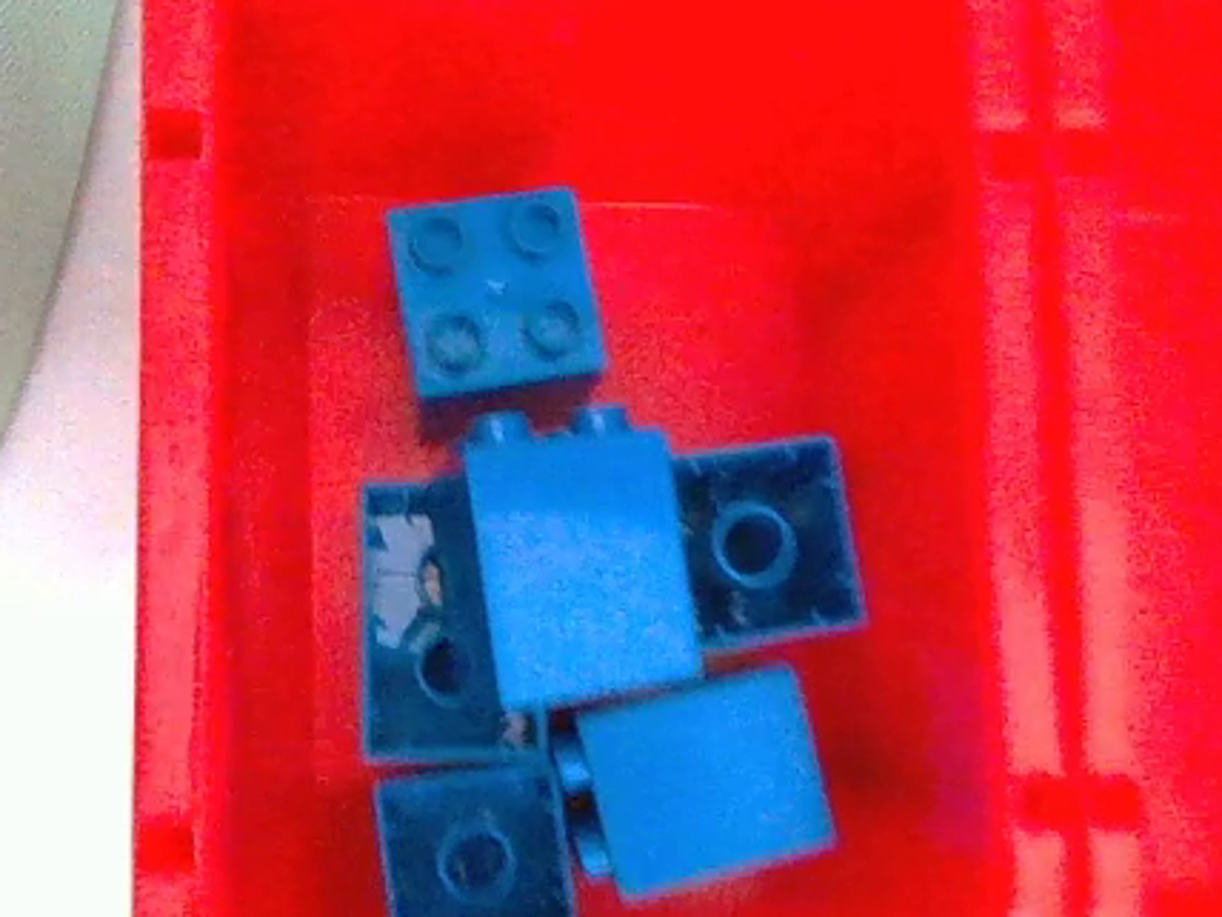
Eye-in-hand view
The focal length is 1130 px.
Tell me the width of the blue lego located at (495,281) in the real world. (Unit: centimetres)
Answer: 3.1 centimeters
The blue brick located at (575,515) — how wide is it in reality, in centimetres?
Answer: 2.9 centimeters
